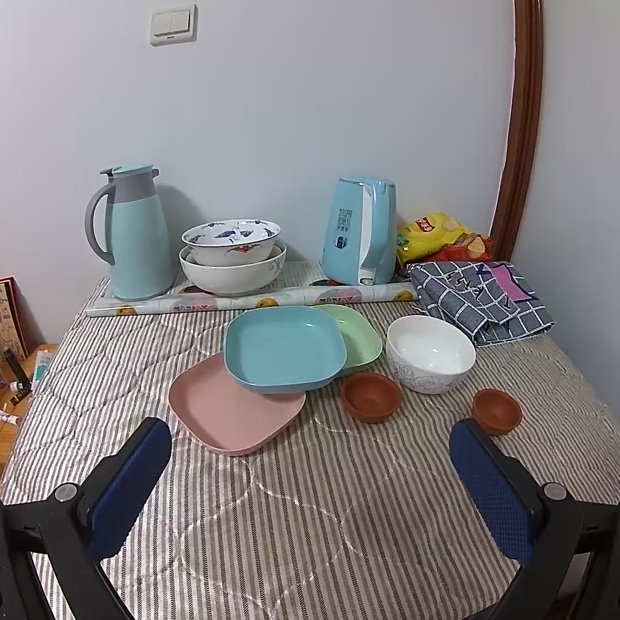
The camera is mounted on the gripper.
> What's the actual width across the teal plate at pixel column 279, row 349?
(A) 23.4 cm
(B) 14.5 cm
B
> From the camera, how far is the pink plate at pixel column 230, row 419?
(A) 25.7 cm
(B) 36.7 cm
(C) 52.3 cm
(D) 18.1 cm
B
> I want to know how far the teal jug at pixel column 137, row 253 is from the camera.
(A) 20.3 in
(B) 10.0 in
A
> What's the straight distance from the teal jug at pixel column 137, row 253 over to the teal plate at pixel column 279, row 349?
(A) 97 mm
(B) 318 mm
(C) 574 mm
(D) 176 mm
B
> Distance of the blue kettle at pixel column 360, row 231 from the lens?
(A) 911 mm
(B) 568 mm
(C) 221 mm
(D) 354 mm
B
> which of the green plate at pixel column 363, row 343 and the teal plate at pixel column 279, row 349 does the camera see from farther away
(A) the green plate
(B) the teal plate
A
